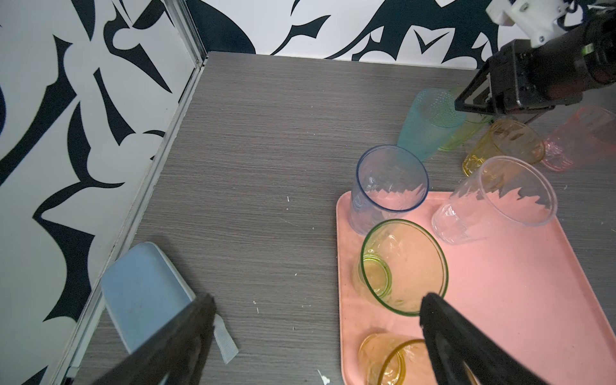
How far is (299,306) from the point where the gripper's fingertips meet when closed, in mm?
249

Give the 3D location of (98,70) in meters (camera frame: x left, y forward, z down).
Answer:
(0.356, 0.350, -0.173)

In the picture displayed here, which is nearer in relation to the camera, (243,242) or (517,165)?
(517,165)

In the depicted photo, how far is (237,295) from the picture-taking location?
31.8 cm

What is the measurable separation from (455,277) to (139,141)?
623mm

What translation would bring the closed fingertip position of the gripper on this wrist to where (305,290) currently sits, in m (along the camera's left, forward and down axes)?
(0.015, 0.228, 0.098)

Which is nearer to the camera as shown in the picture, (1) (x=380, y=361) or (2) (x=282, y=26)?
(1) (x=380, y=361)

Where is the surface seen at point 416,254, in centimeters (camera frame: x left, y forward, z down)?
(-11.5, 24.6, 7.5)

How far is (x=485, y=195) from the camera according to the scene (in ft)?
0.795

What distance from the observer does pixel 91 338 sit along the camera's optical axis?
11.45 inches

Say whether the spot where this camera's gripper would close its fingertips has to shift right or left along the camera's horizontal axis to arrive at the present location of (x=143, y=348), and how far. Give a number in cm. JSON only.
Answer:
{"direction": "left", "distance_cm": 5.0}

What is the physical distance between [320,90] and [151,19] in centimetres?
37.8

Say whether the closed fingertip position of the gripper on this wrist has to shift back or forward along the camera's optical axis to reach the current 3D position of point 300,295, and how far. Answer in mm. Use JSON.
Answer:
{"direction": "forward", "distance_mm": 225}

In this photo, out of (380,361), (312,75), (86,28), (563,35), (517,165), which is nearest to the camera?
(380,361)

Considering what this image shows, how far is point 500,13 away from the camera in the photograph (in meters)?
0.257

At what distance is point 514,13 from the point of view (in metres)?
0.242

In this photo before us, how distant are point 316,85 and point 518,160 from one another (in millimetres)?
404

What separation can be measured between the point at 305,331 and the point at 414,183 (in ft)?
0.784

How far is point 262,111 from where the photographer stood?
47.5 cm

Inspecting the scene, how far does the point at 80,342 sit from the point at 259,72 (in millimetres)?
564

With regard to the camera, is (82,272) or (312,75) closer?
(82,272)

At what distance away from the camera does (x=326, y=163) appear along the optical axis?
1.379ft

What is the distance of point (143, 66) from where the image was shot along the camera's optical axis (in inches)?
17.16

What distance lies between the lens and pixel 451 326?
0.243ft

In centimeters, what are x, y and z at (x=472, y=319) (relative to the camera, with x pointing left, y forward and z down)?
(-22.5, 31.0, 18.3)

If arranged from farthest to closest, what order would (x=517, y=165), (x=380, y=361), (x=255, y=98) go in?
(x=255, y=98) → (x=517, y=165) → (x=380, y=361)

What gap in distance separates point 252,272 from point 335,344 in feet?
0.499
